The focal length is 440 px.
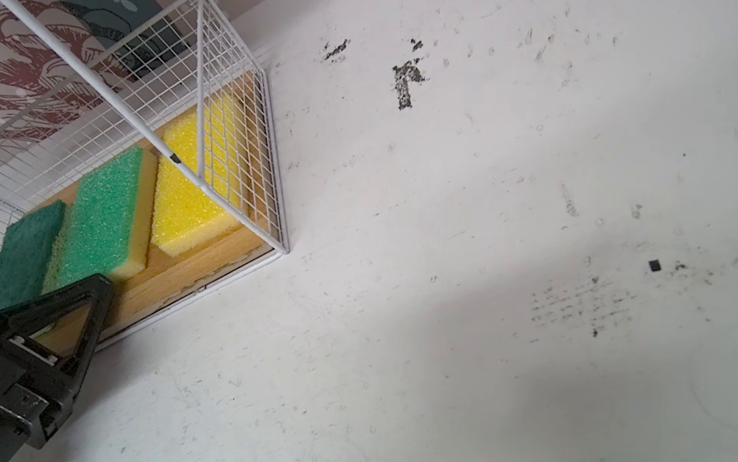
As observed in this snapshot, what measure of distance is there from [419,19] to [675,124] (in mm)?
215

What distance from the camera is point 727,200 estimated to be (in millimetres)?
201

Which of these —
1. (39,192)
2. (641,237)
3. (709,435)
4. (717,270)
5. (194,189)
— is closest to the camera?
(709,435)

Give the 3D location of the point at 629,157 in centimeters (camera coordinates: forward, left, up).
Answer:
(23.4, -14.2, 3.6)

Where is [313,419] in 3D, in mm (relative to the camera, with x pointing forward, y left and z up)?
(240, 30, -100)

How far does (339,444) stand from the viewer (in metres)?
0.23

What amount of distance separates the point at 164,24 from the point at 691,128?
54.8 cm

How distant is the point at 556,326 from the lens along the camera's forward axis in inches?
8.14

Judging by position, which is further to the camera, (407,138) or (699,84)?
(407,138)

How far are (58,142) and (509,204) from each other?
557 mm

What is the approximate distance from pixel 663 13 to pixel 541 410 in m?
0.24

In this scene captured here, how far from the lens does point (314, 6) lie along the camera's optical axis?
45.7 centimetres

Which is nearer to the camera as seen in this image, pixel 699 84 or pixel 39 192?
pixel 699 84

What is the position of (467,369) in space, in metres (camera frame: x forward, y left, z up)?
(0.215, -0.051, -0.067)

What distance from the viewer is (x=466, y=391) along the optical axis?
0.21m

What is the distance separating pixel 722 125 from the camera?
8.65 inches

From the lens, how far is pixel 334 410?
237 mm

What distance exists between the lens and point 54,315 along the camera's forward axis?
30.9 cm

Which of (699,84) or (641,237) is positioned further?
(699,84)

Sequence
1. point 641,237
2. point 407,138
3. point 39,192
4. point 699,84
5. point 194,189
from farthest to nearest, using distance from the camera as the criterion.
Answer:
point 39,192 > point 194,189 > point 407,138 > point 699,84 > point 641,237

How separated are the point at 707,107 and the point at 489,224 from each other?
126mm

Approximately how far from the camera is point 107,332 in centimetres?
33.8
